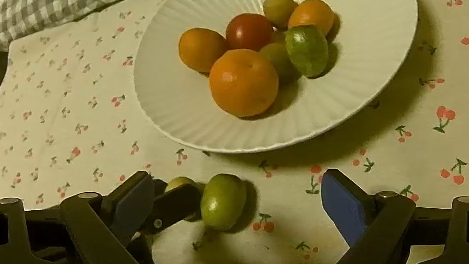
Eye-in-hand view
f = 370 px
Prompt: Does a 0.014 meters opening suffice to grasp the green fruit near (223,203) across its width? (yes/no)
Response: no

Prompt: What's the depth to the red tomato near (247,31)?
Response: 0.262 meters

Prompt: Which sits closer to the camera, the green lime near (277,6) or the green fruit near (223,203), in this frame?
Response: the green fruit

